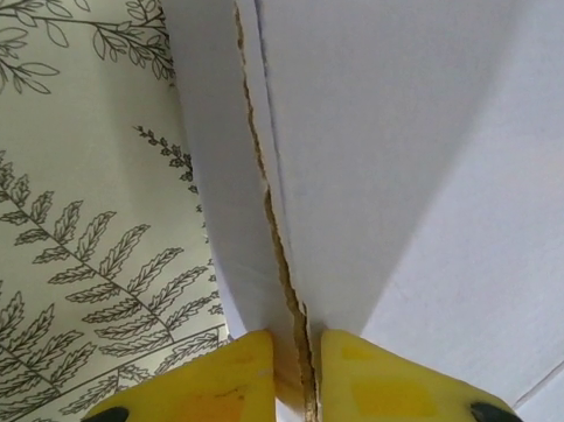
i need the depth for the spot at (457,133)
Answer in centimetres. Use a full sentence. Seen from the camera, the spot at (457,133) lies at a depth of 11.1 cm.
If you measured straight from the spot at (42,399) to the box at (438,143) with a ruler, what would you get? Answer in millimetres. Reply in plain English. Straight-line distance, the spot at (42,399) to the box at (438,143): 102 mm.
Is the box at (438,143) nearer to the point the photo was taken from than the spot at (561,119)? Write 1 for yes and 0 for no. 1
